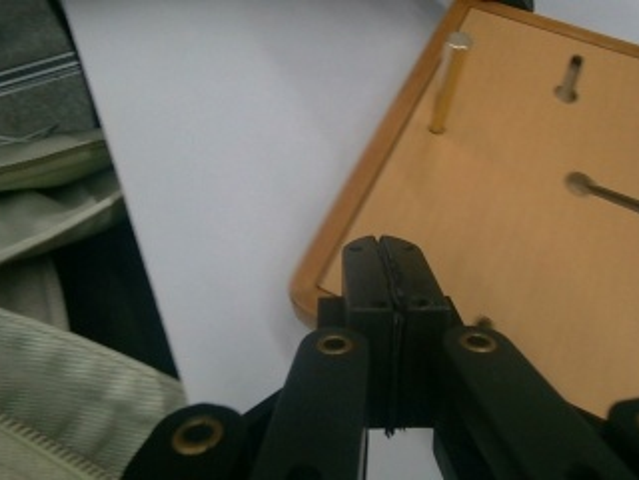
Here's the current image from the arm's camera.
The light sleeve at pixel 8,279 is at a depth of 19.4 cm.
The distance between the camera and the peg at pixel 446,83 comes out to 17.4 cm.
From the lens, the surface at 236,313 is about 16.1 cm away.
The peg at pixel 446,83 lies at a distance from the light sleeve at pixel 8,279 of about 20.4 cm.
